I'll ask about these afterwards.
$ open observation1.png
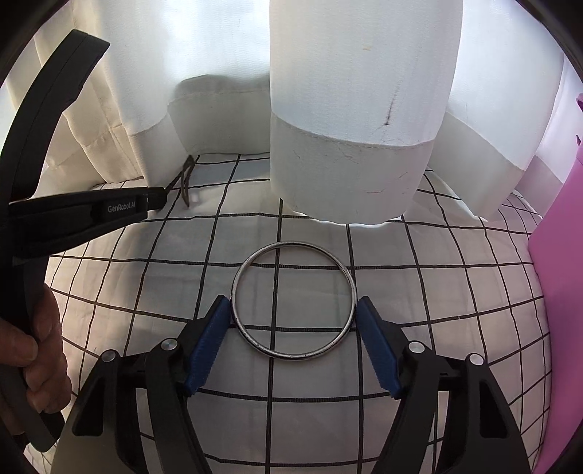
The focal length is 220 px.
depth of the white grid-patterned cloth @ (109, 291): 12.6 centimetres
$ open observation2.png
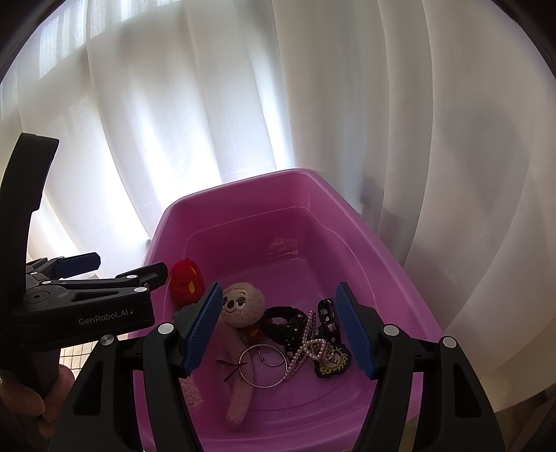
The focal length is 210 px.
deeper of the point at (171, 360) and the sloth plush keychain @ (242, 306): the sloth plush keychain @ (242, 306)
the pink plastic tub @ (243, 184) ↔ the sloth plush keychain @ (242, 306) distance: 18.9 centimetres
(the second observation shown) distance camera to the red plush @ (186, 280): 25.9 centimetres
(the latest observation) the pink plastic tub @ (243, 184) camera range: 33.6 centimetres
